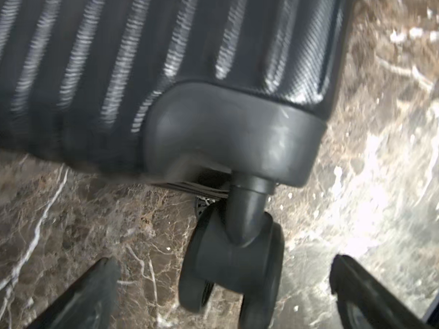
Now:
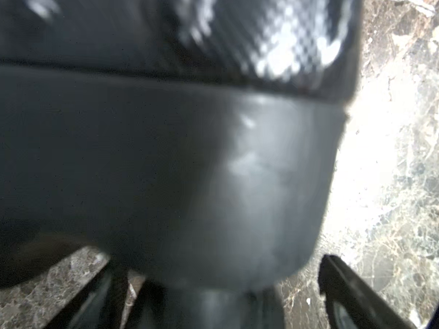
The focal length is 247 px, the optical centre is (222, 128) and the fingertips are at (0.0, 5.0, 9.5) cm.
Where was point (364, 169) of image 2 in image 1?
[360, 205]
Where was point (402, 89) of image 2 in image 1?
[400, 145]
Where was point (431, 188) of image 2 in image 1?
[415, 232]
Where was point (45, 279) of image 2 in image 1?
[83, 240]
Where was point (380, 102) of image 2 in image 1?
[380, 152]
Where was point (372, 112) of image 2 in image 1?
[373, 159]
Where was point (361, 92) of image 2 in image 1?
[366, 140]
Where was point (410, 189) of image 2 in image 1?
[397, 229]
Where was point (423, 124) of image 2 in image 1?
[414, 177]
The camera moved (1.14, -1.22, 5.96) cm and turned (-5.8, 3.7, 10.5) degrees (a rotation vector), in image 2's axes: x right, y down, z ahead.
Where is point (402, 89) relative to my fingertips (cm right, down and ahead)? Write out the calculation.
Match in image 1: (400, 145)
Lens distortion: small
Corrected for the turn = (400, 145) rotated by (5.8, -3.7, -10.5) degrees = (375, 90)
Shift in x = 375 - 402 = -27 px
Pixels from centre = 375 - 222 = 153 px
Depth = (focal length * move right - pixels from centre * move ahead) / shift = (247 * 1.14 - 153 * 5.96) / (-27) = (281.58 - 911.88) / (-27) = -630.3 / (-27) = 23.3 cm
Right of the camera ~ 17.1 cm
Down from the camera ~ -3.5 cm
From the fingertips = (right, down, depth) - fingertips = (17.1, -3.5, 23.3) - (0.0, 5.0, 9.5) = (17.1, -8.5, 13.8) cm
Between the fingers? no
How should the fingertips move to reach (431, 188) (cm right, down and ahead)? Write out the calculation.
Match in image 1: (415, 232)
Lens distortion: small
Corrected for the turn = (415, 232) rotated by (5.8, -3.7, -10.5) degrees = (398, 167)
Shift in x = 398 - 431 = -33 px
Pixels from centre = 398 - 222 = 176 px
Depth = (focal length * move right - pixels from centre * move ahead) / shift = (247 * 1.14 - 176 * 5.96) / (-33) = (281.58 - 1048.96) / (-33) = -767.38 / (-33) = 23.3 cm
Right of the camera ~ 19.8 cm
Down from the camera ~ 5.3 cm
From the fingertips = (right, down, depth) - fingertips = (19.8, 5.3, 23.3) - (0.0, 5.0, 9.5) = (19.8, 0.3, 13.8) cm
Between the fingers? no
